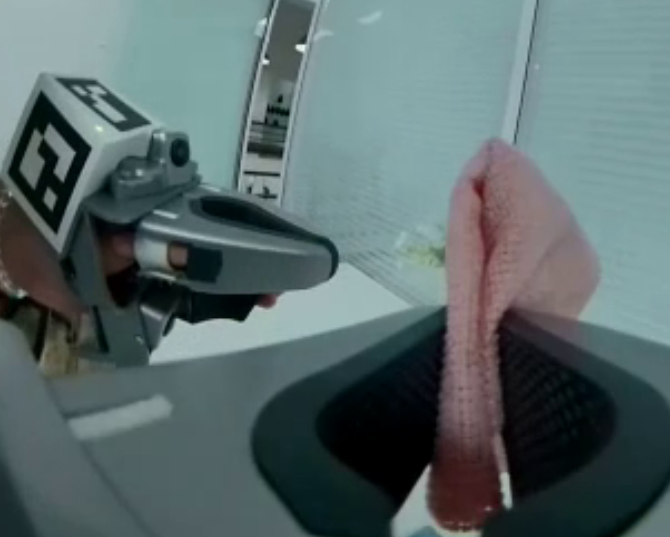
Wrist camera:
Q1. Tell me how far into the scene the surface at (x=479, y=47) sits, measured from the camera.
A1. 59.9 centimetres

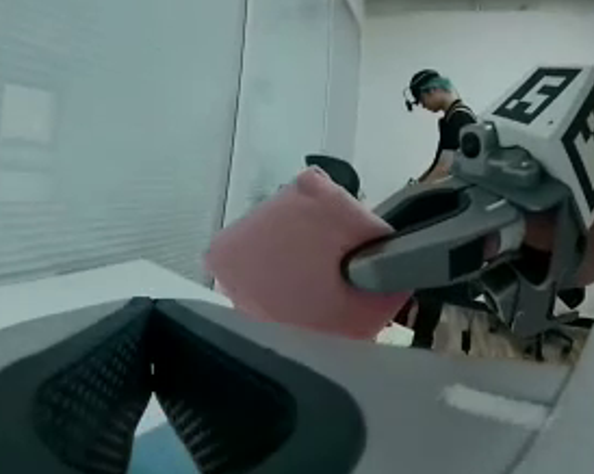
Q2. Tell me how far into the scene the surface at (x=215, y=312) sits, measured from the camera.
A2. 11.4 centimetres

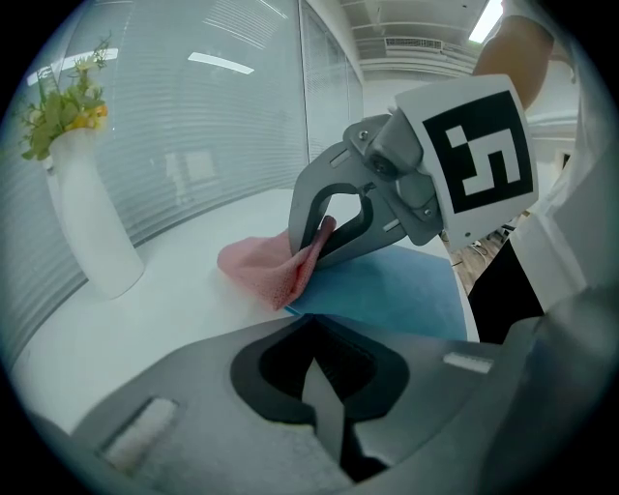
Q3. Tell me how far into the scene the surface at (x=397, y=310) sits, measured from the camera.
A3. 12.2 centimetres

